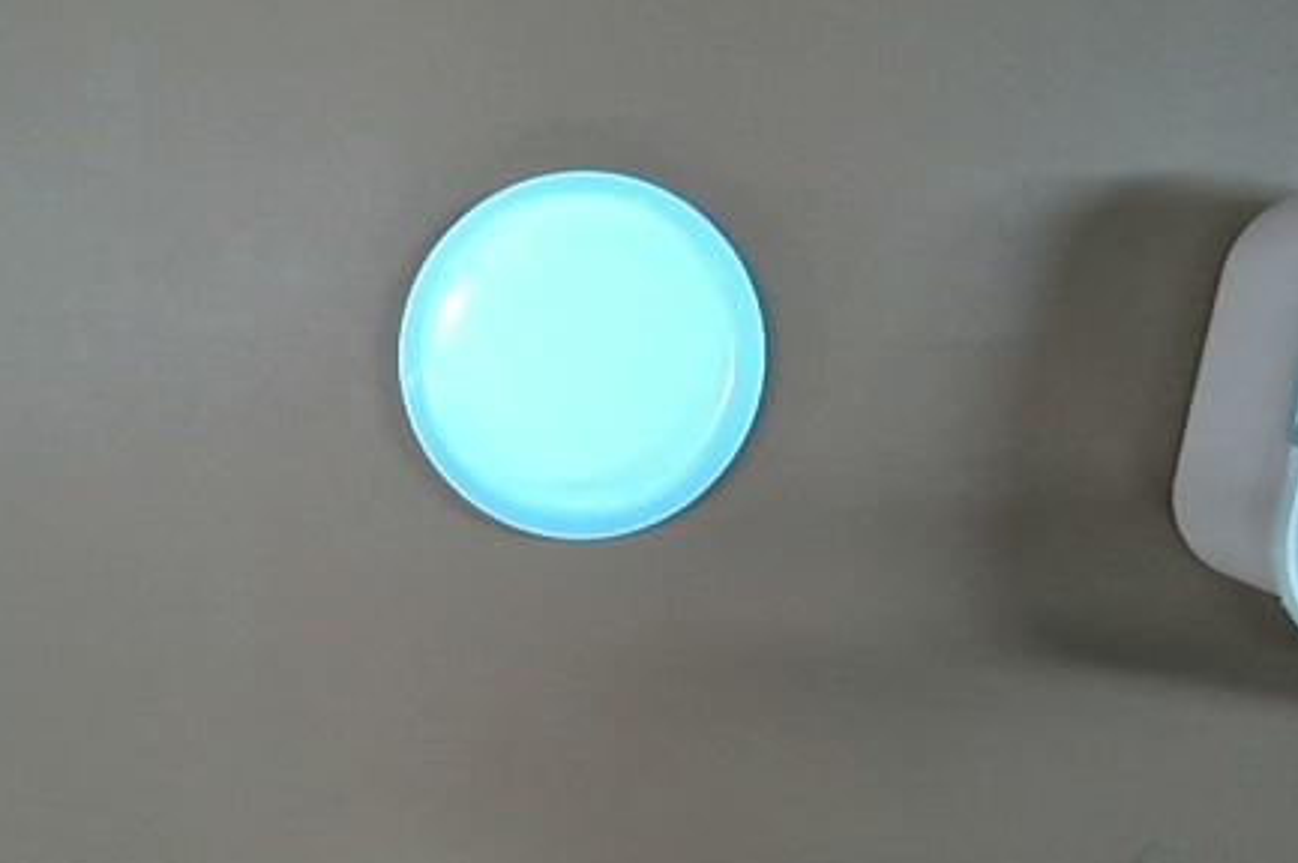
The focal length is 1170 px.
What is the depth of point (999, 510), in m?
0.613
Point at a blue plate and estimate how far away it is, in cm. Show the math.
Position in the image: (586, 349)
Endpoints: (581, 172), (581, 537)
Size in the image = 537 - 172 = 365 px
Real size: about 18.6 cm
Depth = focal length * real size / size in the image = 1170 * 18.6 / 365 = 59.6 cm
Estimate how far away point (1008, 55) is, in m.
0.583
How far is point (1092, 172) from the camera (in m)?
0.589
